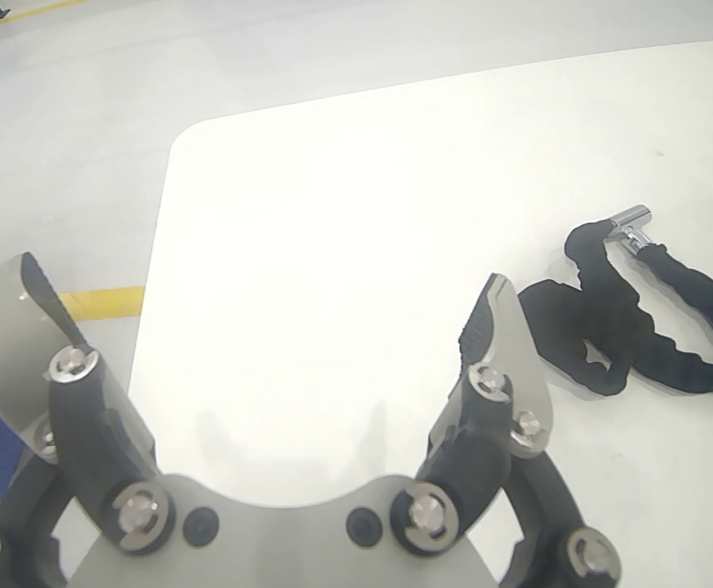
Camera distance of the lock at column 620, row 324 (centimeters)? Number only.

29.1

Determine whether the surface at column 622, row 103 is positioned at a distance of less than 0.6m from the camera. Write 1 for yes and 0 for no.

1

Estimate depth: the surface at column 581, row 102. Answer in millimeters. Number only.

451

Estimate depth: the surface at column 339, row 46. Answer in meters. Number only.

1.611

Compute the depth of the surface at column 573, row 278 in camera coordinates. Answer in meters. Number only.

0.348

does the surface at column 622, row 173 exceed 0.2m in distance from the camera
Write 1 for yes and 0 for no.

1

